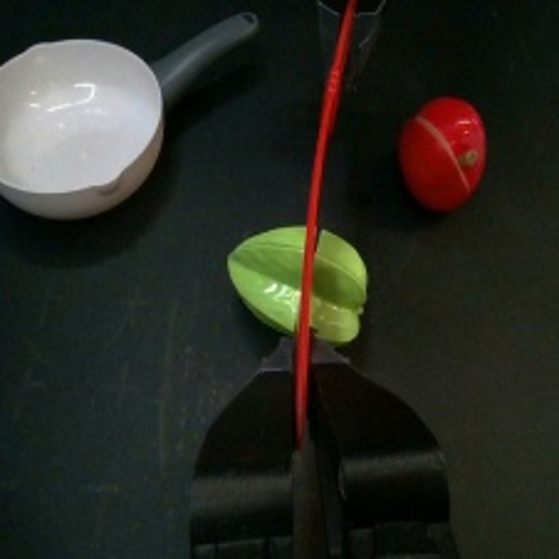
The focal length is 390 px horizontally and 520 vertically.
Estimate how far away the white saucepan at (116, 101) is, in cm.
24.8
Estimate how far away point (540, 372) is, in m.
0.220
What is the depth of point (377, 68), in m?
0.322
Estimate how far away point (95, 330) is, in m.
0.220
